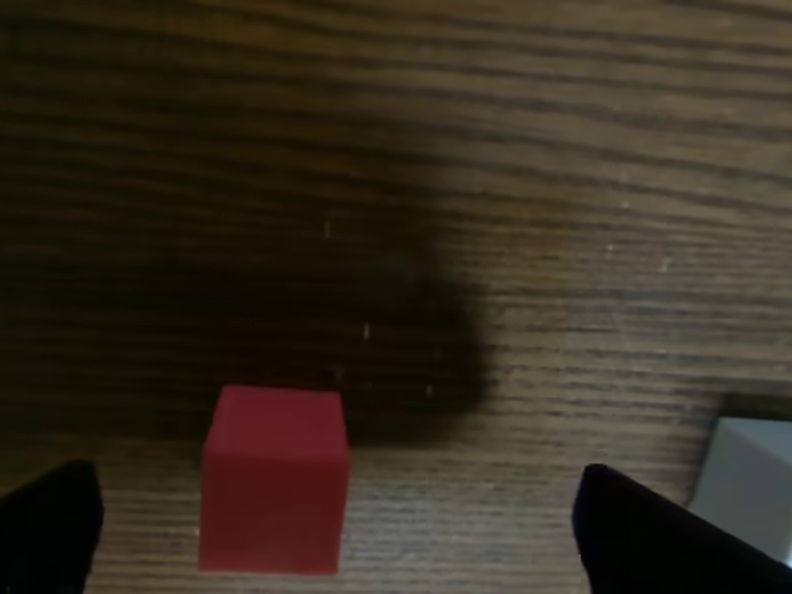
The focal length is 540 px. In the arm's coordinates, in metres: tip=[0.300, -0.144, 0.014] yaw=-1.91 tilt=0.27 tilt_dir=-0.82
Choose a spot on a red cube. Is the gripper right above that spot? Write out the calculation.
Red cube: pixel (274, 446)
Spot straight below the gripper: (332, 496)
Error right in the image ≈ -0.010 m
Error up in the image ≈ 0.009 m
Image right, in the arm's axes = (cos(yaw), sin(yaw)) = (cos(-1.91), sin(-1.91)) = (-0.333, -0.943)
Image up, in the arm's axes = (-sin(yaw), cos(yaw)) = (0.943, -0.333)
Move = error right × image right + error up × image up = -0.010 × (-0.333, -0.943) + 0.009 × (0.943, -0.333) = (0.012, 0.006) m
Goal = tip + move = (0.300, -0.144) + (0.012, 0.006) = (0.312, -0.138) m
Length of the move = √(0.012² + 0.006²) = 0.013 m
Lined up (within 0.02 m)? 0.013 < 0.02, so yes
